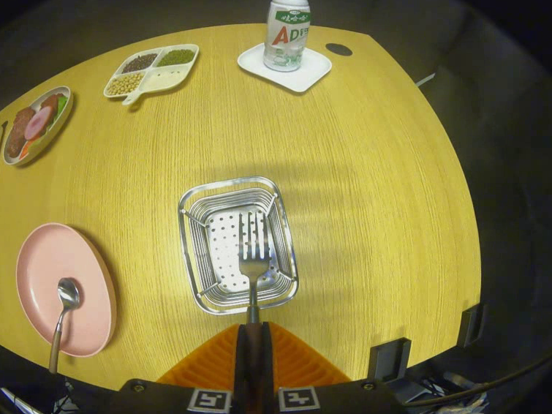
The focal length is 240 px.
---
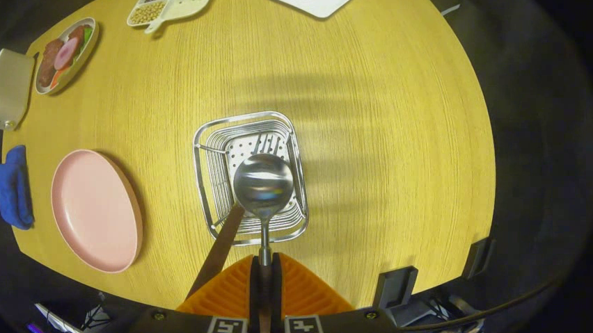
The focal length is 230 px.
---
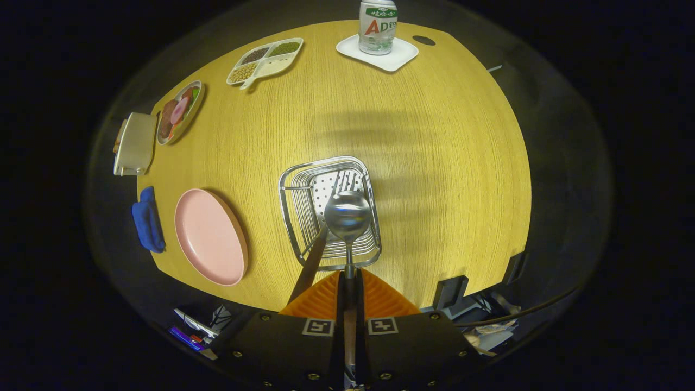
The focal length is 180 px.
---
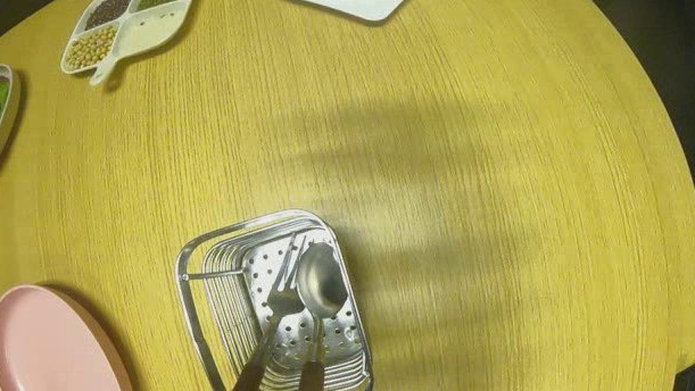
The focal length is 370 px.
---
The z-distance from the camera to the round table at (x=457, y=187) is 0.254 metres.
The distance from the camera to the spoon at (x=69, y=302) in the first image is 0.203 metres.
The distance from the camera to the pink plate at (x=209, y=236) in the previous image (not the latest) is 0.264 metres.
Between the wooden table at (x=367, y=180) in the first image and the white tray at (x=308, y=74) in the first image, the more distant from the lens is the white tray.
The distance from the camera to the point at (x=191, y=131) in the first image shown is 0.290 metres.
